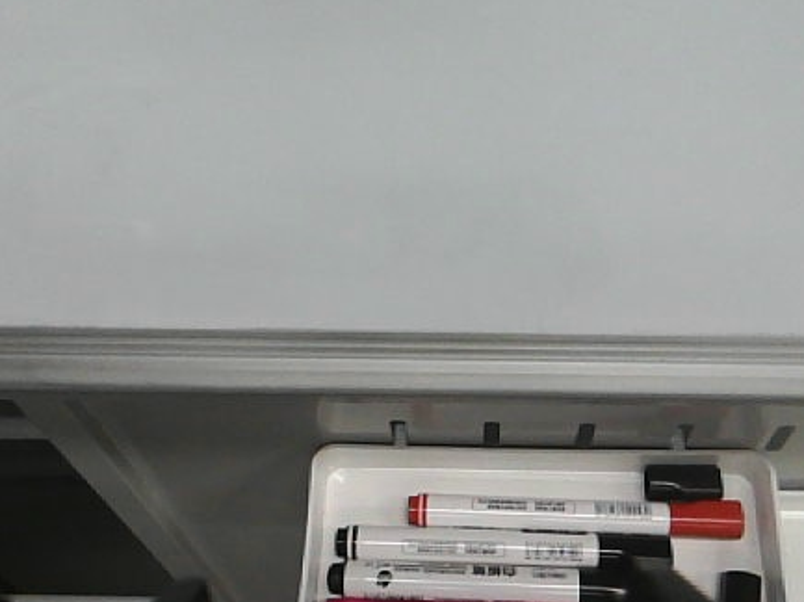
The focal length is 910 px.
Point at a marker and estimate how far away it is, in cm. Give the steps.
Pixel: (717, 519)
Opposite edges: (409, 511), (743, 519)
Size in the image = √((743 − 409)² + (519 − 511)²) = 334 px
Real size ≈ 14.2 cm
Distance from the camera = focal length × real size ÷ size in the image = 910 × 14.2 ÷ 334 = 38.7 cm
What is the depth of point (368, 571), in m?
0.381
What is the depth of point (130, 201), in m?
0.250
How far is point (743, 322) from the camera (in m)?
0.254
